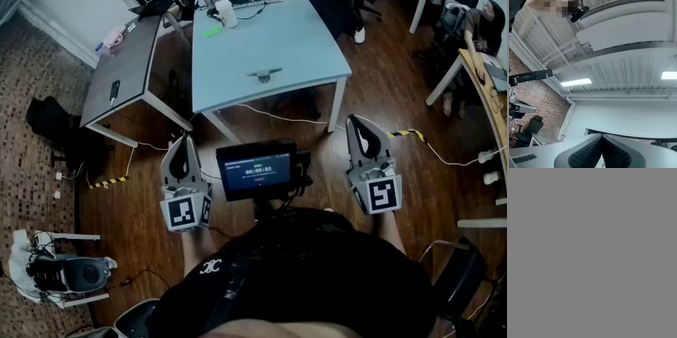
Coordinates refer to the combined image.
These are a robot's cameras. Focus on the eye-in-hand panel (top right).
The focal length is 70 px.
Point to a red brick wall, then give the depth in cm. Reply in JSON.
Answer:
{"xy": [537, 103], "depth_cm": 219.6}

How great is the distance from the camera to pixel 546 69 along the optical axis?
216.6cm

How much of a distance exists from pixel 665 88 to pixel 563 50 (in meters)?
3.203

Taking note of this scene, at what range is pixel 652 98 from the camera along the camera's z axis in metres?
1.614

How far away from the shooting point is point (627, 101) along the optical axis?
239.6 cm

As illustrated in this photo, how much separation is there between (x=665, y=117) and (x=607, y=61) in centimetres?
238.9

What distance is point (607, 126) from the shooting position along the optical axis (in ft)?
7.086

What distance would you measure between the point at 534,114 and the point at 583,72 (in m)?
2.076

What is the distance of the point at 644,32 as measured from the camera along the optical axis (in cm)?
89.3

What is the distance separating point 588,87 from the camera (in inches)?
119.70

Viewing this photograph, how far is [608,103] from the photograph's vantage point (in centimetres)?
270.5

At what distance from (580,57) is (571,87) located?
163.4cm

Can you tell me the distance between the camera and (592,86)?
2889mm

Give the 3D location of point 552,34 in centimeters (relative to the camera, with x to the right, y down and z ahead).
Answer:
(-100.2, -124.1, 165.2)

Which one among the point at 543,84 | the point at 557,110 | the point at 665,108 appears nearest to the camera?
the point at 665,108

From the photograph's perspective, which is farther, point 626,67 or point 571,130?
point 571,130

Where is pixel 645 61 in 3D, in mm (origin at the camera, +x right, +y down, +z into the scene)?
(1210, -564, 1490)
